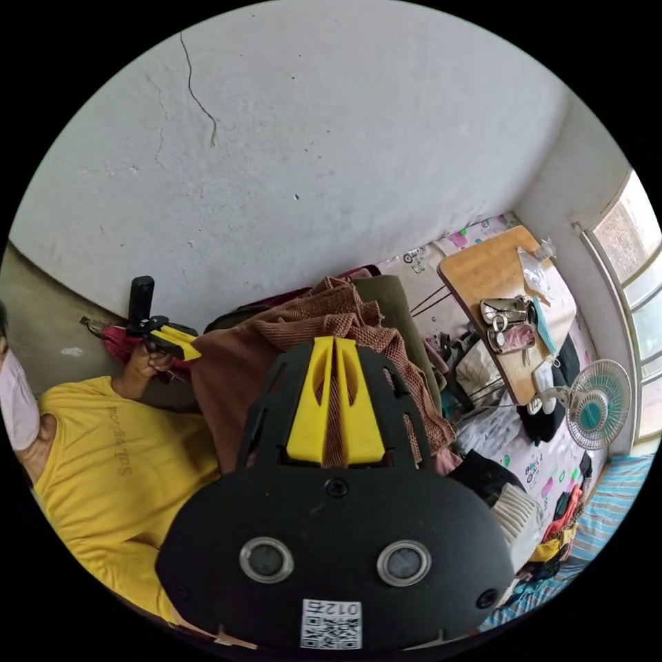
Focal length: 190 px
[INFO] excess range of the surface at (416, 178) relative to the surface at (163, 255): 16.9 centimeters
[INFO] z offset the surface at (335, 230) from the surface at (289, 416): 49.5 centimeters
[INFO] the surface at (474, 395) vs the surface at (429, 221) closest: The surface at (474, 395)
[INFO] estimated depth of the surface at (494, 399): 59.1 centimeters
